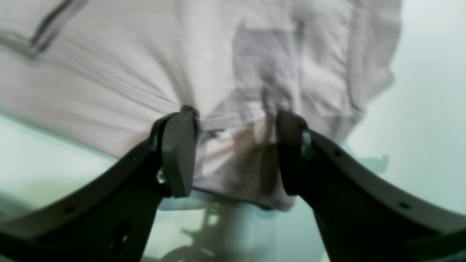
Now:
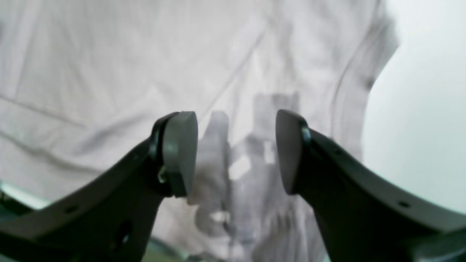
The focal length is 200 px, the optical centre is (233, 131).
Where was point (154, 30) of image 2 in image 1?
out of view
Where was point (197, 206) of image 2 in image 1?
hidden
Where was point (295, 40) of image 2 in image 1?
out of view
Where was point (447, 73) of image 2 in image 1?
out of view
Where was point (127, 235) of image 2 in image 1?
on the gripper
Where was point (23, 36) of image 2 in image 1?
out of view
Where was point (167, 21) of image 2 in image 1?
out of view
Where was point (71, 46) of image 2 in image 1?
out of view
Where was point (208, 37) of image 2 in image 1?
out of view
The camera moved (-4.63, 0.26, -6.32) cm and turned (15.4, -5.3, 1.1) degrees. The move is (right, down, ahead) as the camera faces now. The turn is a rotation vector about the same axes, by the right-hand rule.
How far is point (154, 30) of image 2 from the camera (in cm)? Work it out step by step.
In image 1: out of view, so can't triangulate
Depth ≈ 17.2 cm
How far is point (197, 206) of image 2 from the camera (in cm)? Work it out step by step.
In image 1: hidden, so can't triangulate
Depth ≈ 17.8 cm
